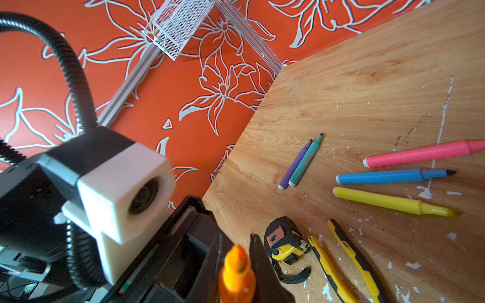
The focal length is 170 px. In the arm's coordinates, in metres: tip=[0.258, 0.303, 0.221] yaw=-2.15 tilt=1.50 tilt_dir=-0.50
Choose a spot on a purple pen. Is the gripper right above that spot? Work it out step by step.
Purple pen: pixel (283, 184)
Going straight down, the gripper lands at: (235, 243)
Offset right in the image ≈ -0.056 m (measured parallel to the ground, though from here the point appears right of the landing spot)
Offset up in the image ≈ 0.211 m
Image right, in the arm's axes = (cos(yaw), sin(yaw)) = (cos(-2.15), sin(-2.15)) = (-0.547, -0.837)
Image up, in the arm's axes = (-sin(yaw), cos(yaw)) = (0.837, -0.547)
Move = offset right · image right + offset up · image up = -0.056 · (-0.547, -0.837) + 0.211 · (0.837, -0.547) = (0.207, -0.069) m
Target = tip + move = (0.258, 0.303) + (0.207, -0.069) = (0.465, 0.234) m
Length of the move = √(0.207² + (-0.069)²) = 0.218 m
Lined up (within 0.02 m)? 0.218 ≥ 0.02, so no
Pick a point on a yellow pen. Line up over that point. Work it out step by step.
Yellow pen: pixel (413, 206)
Going straight down, the gripper lands at: (235, 243)
Offset right in the image ≈ 0.086 m
Offset up in the image ≈ 0.072 m
Image right, in the arm's axes = (cos(yaw), sin(yaw)) = (cos(-2.15), sin(-2.15)) = (-0.547, -0.837)
Image up, in the arm's axes = (-sin(yaw), cos(yaw)) = (0.837, -0.547)
Move = offset right · image right + offset up · image up = 0.086 · (-0.547, -0.837) + 0.072 · (0.837, -0.547) = (0.013, -0.111) m
Target = tip + move = (0.258, 0.303) + (0.013, -0.111) = (0.271, 0.192) m
Length of the move = √(0.013² + (-0.111)²) = 0.112 m
Lined up before the move (within 0.02 m)? 0.112 ≥ 0.02, so no
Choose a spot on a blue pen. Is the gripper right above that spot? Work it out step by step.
Blue pen: pixel (415, 175)
Going straight down, the gripper lands at: (235, 243)
Offset right in the image ≈ 0.111 m
Offset up in the image ≈ 0.100 m
Image right, in the arm's axes = (cos(yaw), sin(yaw)) = (cos(-2.15), sin(-2.15)) = (-0.547, -0.837)
Image up, in the arm's axes = (-sin(yaw), cos(yaw)) = (0.837, -0.547)
Move = offset right · image right + offset up · image up = 0.111 · (-0.547, -0.837) + 0.100 · (0.837, -0.547) = (0.023, -0.148) m
Target = tip + move = (0.258, 0.303) + (0.023, -0.148) = (0.281, 0.155) m
Length of the move = √(0.023² + (-0.148)²) = 0.150 m
Lined up (within 0.02 m)? 0.150 ≥ 0.02, so no
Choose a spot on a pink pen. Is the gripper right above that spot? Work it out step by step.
Pink pen: pixel (433, 152)
Going straight down, the gripper lands at: (235, 243)
Offset right in the image ≈ 0.142 m
Offset up in the image ≈ 0.113 m
Image right, in the arm's axes = (cos(yaw), sin(yaw)) = (cos(-2.15), sin(-2.15)) = (-0.547, -0.837)
Image up, in the arm's axes = (-sin(yaw), cos(yaw)) = (0.837, -0.547)
Move = offset right · image right + offset up · image up = 0.142 · (-0.547, -0.837) + 0.113 · (0.837, -0.547) = (0.017, -0.181) m
Target = tip + move = (0.258, 0.303) + (0.017, -0.181) = (0.275, 0.122) m
Length of the move = √(0.017² + (-0.181)²) = 0.182 m
Lined up (within 0.02 m)? 0.182 ≥ 0.02, so no
